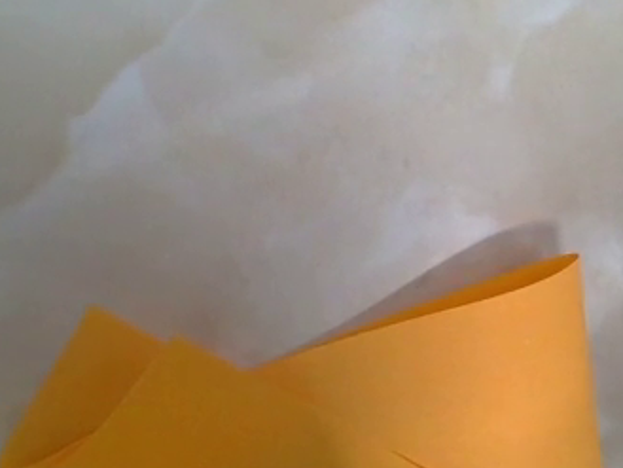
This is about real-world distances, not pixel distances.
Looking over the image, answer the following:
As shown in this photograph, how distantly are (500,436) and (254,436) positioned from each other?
0.122ft

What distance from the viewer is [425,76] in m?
0.093

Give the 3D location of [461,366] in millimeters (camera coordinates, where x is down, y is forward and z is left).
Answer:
(18, 98, -20)

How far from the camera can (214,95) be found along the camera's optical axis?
0.081 m

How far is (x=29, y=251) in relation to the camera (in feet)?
0.242

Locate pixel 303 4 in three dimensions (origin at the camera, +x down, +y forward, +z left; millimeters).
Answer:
(-25, 84, 1)

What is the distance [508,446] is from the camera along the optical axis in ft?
0.339

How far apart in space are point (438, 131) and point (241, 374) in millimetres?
39

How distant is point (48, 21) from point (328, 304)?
4.3 cm

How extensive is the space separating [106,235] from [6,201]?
1.0 cm

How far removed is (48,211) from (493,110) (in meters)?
0.057

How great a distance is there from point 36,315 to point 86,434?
14 mm

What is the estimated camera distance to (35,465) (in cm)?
7.6

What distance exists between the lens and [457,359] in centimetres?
9.8

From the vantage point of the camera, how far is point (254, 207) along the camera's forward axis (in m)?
0.084

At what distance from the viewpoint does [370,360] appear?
9.2 cm

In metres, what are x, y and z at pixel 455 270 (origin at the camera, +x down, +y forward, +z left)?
(0.005, 0.099, -0.019)

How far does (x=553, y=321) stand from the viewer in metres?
0.105
